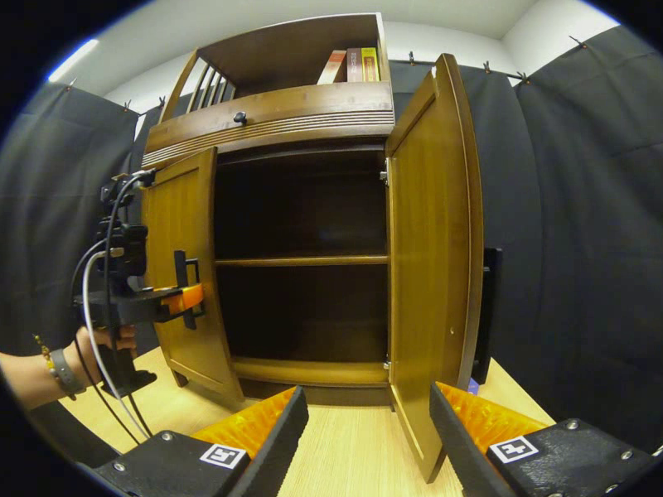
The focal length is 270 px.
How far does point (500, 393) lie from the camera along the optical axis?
0.436m

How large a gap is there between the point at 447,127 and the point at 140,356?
1.120m

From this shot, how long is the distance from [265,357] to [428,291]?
54.1cm

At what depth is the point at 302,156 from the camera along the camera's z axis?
49.8 cm

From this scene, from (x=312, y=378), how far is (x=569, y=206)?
114.6 centimetres

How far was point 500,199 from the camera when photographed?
33.70 inches

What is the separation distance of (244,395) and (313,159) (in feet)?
2.168

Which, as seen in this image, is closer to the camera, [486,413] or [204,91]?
[486,413]

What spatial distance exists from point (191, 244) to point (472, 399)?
473 mm

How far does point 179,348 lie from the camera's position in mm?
492

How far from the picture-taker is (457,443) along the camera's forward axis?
0.237 feet

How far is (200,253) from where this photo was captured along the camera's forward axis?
1.355ft

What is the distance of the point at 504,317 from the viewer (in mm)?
865

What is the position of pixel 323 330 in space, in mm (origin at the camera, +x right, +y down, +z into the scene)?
(-28, 294, 800)

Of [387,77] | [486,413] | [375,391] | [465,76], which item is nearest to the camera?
[486,413]

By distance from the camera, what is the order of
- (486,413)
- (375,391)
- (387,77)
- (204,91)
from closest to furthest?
(486,413), (387,77), (375,391), (204,91)

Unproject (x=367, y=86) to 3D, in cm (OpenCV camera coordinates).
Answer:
(6.0, -36.1, 42.3)

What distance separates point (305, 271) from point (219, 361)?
0.482 m

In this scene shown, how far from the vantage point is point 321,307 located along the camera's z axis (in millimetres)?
857

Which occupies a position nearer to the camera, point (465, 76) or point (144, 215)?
point (144, 215)

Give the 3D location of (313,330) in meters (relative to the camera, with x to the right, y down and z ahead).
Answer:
(-0.061, 0.296, 0.813)

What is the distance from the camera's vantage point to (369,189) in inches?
31.57

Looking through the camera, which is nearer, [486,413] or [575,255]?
[486,413]
